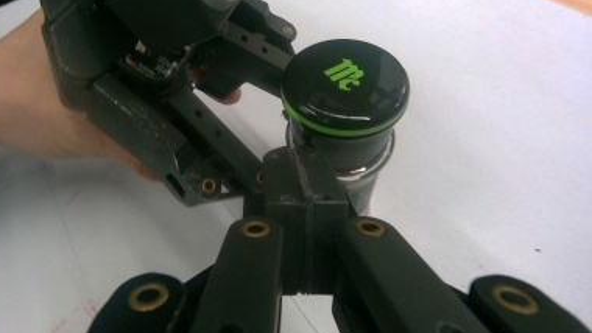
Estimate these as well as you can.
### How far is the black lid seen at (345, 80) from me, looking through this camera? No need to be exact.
11 cm

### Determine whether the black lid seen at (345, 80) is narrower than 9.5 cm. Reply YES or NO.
YES

